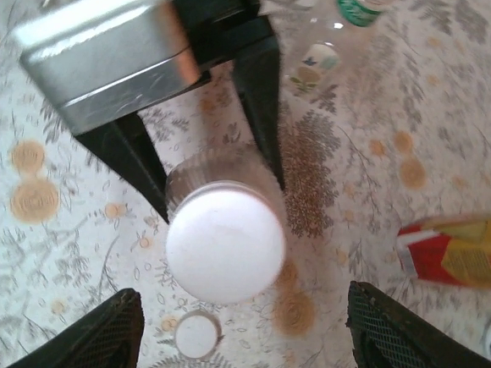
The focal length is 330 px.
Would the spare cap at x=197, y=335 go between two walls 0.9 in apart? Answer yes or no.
No
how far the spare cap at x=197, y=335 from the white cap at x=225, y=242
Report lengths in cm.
23.1 cm
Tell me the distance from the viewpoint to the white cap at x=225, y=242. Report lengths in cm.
10.4 cm
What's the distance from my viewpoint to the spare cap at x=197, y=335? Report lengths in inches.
11.8 in
